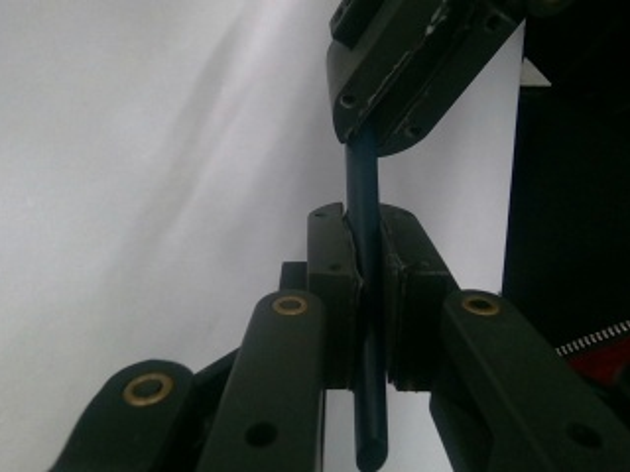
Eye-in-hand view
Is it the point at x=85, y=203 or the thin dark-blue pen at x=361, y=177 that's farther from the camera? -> the point at x=85, y=203
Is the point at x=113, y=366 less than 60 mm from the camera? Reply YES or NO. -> NO
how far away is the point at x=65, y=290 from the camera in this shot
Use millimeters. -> 113 mm
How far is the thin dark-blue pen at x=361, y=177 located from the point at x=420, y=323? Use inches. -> 1.3 in
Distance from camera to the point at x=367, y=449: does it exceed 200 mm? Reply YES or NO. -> NO
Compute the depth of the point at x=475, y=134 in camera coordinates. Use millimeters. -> 223 mm
